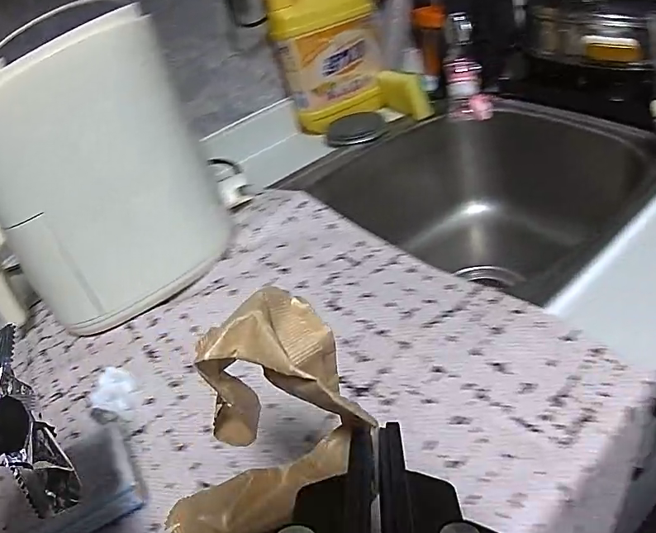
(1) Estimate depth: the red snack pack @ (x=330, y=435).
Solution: Not in this picture.
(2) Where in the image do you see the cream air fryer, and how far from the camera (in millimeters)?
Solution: (x=88, y=179), 372 mm
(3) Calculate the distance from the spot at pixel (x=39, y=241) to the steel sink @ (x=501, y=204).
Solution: 564 mm.
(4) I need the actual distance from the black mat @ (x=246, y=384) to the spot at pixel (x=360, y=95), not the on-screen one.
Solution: No black mat in this image.
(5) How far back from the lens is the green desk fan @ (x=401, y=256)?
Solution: Not found.
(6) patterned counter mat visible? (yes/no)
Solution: Yes.
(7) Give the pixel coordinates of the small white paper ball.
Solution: (x=115, y=386)
